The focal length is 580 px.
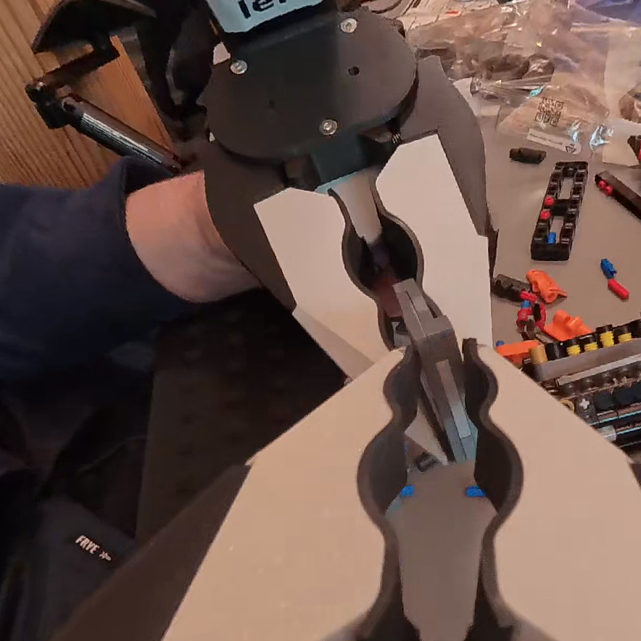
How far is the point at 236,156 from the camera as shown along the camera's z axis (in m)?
0.213

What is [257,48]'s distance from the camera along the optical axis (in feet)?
0.748

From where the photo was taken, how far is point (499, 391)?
4.22 inches

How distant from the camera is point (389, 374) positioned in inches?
4.57

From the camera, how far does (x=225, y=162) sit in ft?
0.709

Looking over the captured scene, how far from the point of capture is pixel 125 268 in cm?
36.4

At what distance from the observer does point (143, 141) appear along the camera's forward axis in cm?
67.4

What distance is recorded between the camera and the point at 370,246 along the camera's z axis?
223 millimetres
